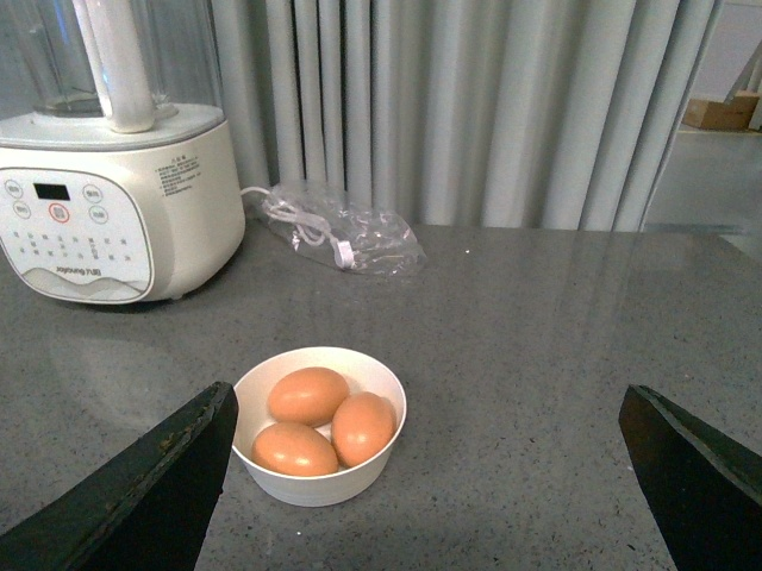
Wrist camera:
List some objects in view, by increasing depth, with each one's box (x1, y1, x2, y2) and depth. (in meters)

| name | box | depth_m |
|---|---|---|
| brown egg | [251, 422, 338, 477] | 0.284 |
| brown egg | [331, 391, 396, 468] | 0.301 |
| brown egg | [268, 366, 349, 427] | 0.326 |
| white bowl | [232, 347, 407, 507] | 0.354 |
| clear plastic bag | [242, 181, 426, 276] | 0.616 |

